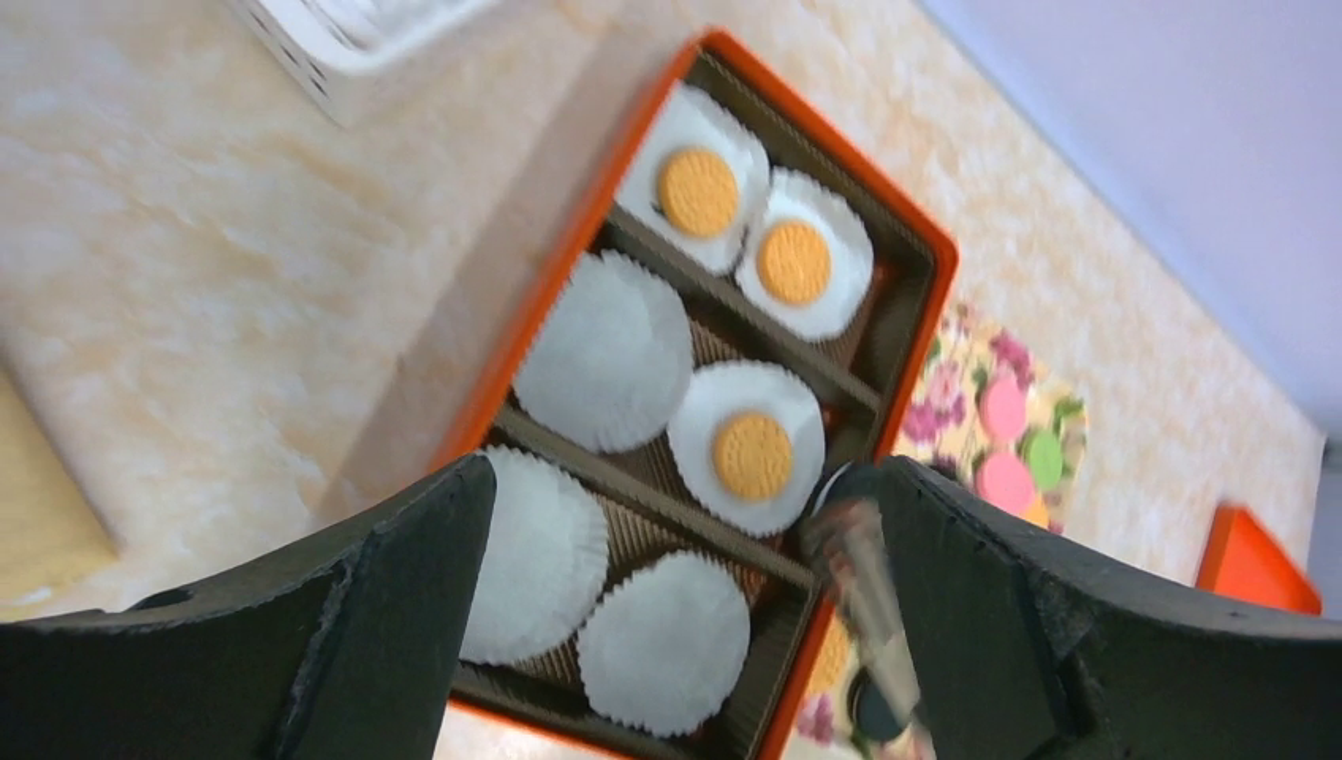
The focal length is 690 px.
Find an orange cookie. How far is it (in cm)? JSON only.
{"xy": [698, 190], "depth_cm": 36.8}
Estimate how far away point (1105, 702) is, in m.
0.068
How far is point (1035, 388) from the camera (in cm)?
51.0
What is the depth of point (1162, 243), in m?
0.613
